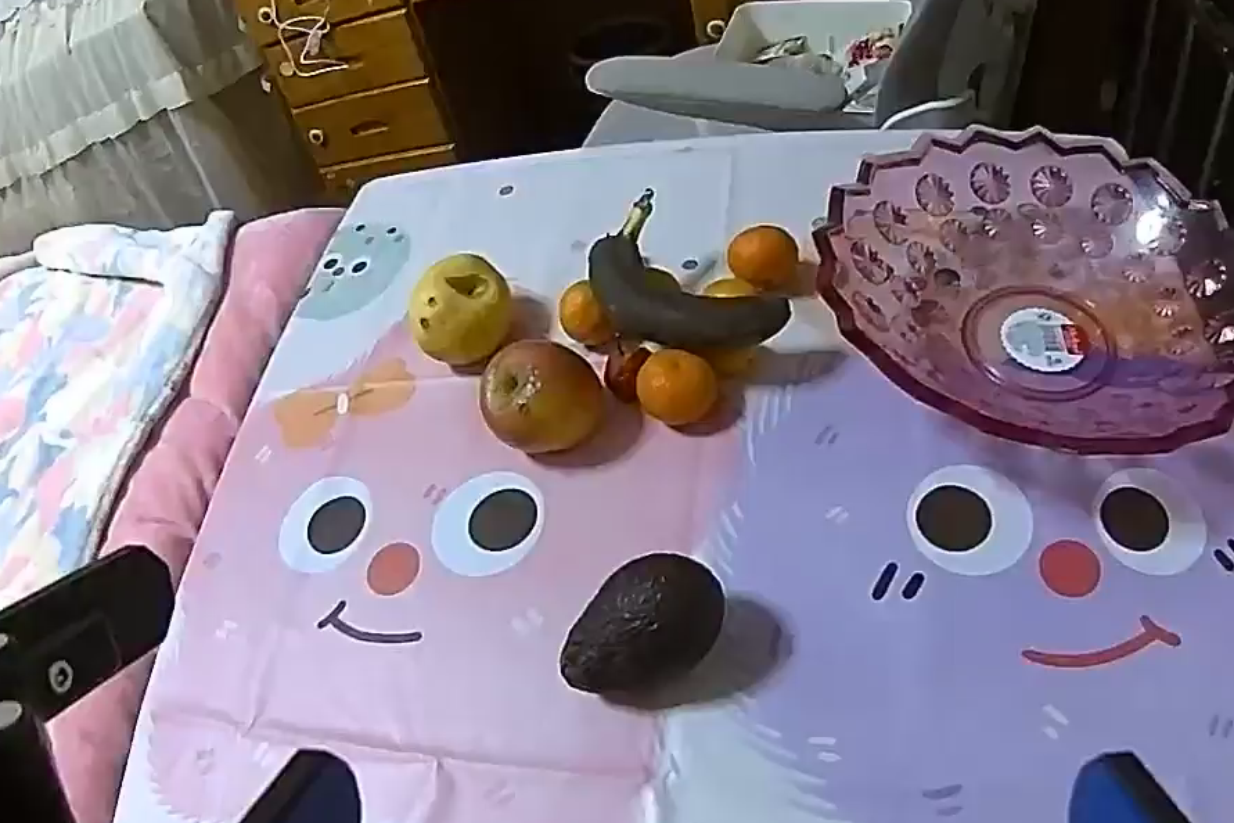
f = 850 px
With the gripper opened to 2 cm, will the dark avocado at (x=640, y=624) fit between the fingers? No
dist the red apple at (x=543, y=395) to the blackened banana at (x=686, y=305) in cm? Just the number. 9.3
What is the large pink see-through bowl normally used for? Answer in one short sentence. It is normally used for holding or serving food such as fruit.
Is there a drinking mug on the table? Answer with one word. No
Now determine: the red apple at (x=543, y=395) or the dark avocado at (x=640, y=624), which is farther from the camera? red apple
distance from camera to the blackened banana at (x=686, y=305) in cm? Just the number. 45.8
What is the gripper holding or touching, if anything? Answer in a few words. Nothing.
